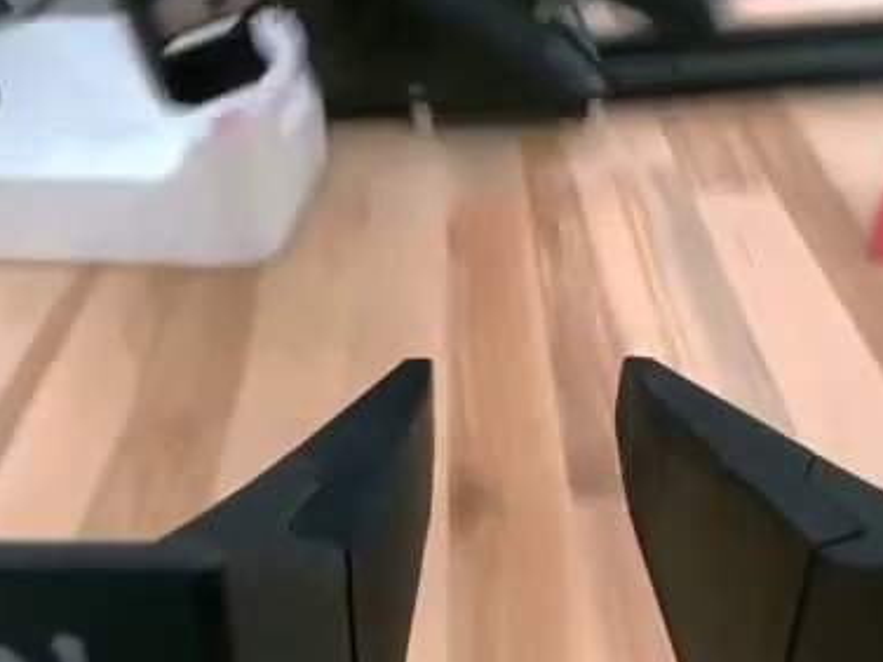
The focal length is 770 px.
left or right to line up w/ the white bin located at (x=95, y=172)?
left
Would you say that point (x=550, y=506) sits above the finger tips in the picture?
no
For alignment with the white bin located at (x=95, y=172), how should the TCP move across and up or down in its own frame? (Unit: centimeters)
left: 18.1, down: 3.0
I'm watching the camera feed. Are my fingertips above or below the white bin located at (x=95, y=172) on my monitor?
below
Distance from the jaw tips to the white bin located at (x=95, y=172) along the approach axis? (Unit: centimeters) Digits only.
25.3
